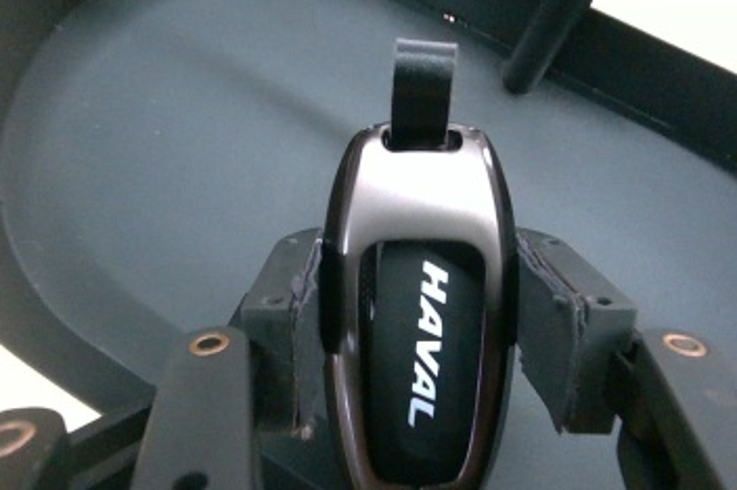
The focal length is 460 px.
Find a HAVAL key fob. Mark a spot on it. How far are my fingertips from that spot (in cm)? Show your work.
Where the fingertips would meet: at (414, 264), depth ≈ 11.2 cm
HAVAL key fob: at (417, 250), depth ≈ 8.8 cm
Ahead = object depth - fingertip depth = 8.8 - 11.2 = -2.4 cm
Right of the fingertips ≈ -0.1 cm
Down from the fingertips ≈ -0.4 cm
Straight-line distance = √(ahead² + right² + down²) = √((-2.4)² + (-0.1)² + (-0.4)²) = 2.4 cm
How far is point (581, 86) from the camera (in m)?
0.152
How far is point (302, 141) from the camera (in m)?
0.150
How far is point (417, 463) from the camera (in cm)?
8.6
